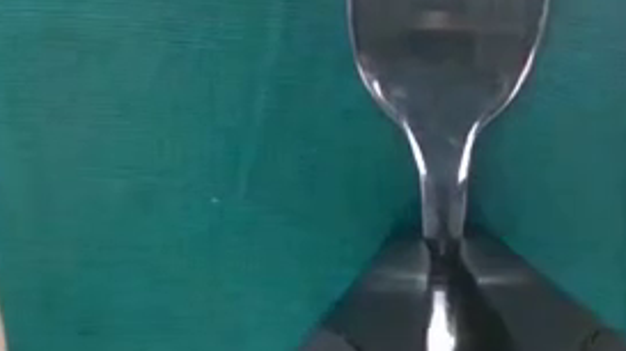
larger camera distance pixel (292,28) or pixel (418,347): pixel (292,28)
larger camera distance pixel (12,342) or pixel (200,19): pixel (12,342)
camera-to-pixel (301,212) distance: 10.7 cm
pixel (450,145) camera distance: 10.2 cm
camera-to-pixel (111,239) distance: 11.3 cm
